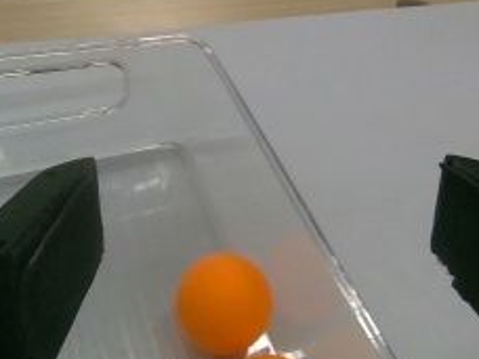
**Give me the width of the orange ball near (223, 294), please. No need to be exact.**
Approx. 4 cm.

